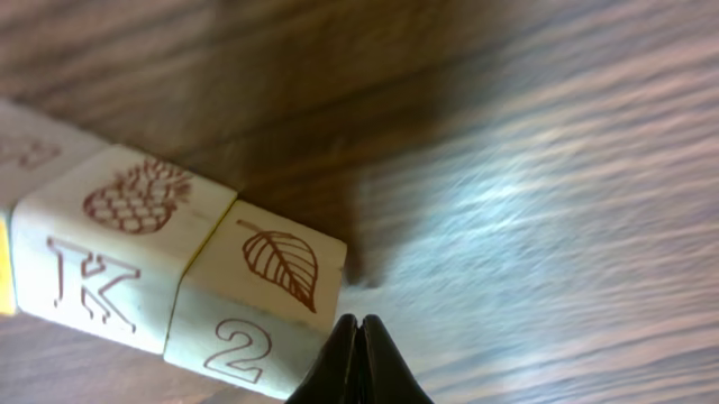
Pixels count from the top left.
<question>Does the pineapple block at <114, 226> sit on the left-hand side of the gripper in this picture? Return a boolean.</question>
<answer>true</answer>
<question>Does the tree-print block at <46, 146> sit on the left-hand side of the gripper in this picture? Return a boolean.</question>
<answer>true</answer>
<question>how far ahead along the gripper direction is the tree-print block at <46, 146>
Use millimeters. Number only.</question>
<answer>6</answer>
<question>Where does the tree-print block at <46, 146> lie vertically with respect to the gripper's line of approach, according to the wrist camera in millimeters?</question>
<answer>49 up</answer>
<question>Q: Based on the wrist camera image, which vertical direction must the end effector shift to point directly at the pineapple block at <114, 226>?</question>
<answer>up</answer>
